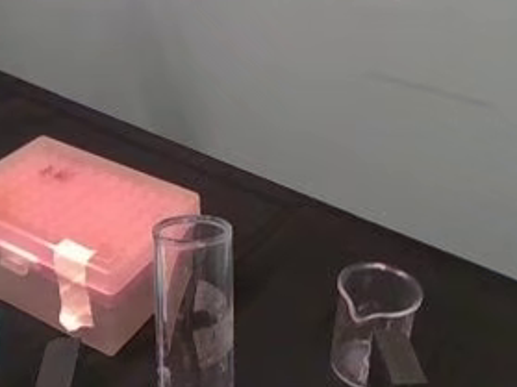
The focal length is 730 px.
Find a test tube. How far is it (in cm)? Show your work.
Position in the image: (191, 243)
Edges: (158, 365), (233, 363)
Size in pixels = sqrt((233 - 158)^2 + (365 - 363)^2) = 75 px
Physical size ≈ 1.7 cm
Depth = focal length * physical size / size in pixels = 730 * 1.7 / 75 = 16.5 cm
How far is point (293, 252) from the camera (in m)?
0.45
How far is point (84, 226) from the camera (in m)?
0.37
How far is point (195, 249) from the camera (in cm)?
16.1
